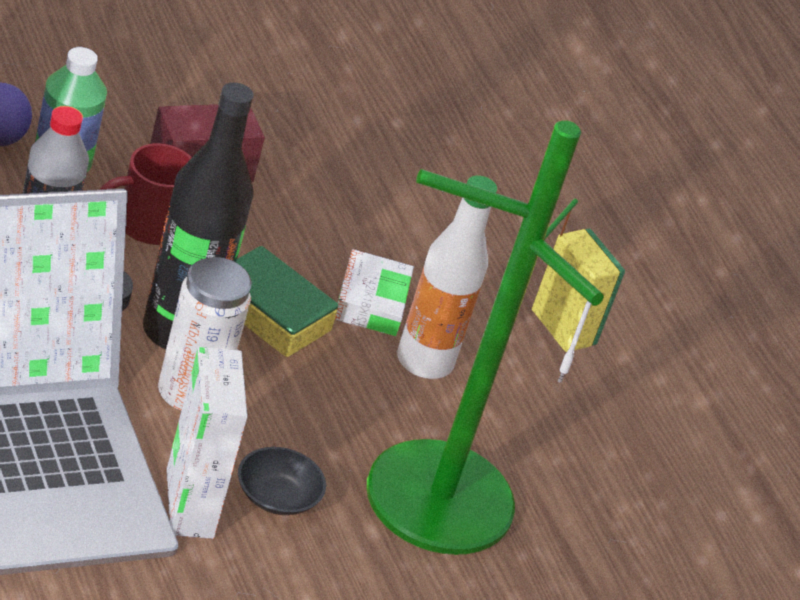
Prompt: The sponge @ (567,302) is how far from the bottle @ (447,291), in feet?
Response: I get 0.6ft.

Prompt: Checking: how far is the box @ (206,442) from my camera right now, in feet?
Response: 8.1ft, roughly.

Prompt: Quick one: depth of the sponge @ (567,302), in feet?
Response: 8.4ft, roughly.

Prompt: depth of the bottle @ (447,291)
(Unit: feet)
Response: I'd estimate 8.9ft.

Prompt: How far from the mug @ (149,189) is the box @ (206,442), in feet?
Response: Close to 1.4ft.

